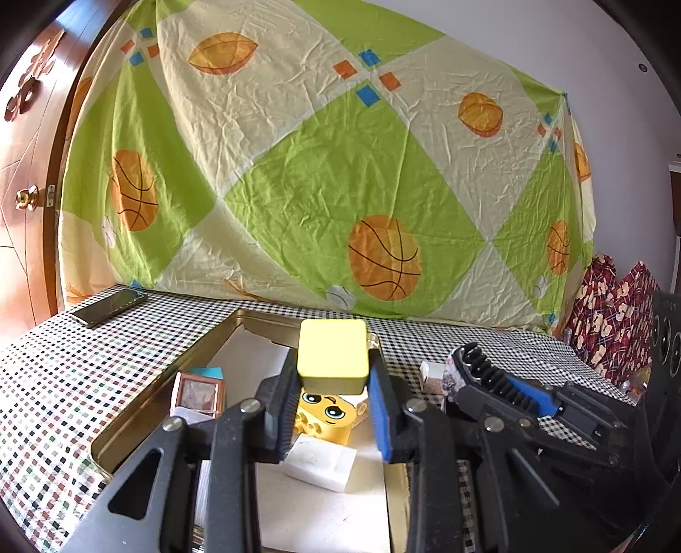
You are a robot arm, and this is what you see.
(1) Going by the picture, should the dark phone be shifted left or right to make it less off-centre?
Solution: right
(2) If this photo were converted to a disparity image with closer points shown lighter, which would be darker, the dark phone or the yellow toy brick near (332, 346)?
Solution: the dark phone
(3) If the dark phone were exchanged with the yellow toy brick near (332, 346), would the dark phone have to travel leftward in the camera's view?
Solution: no
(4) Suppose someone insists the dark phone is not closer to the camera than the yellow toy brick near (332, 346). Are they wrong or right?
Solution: right
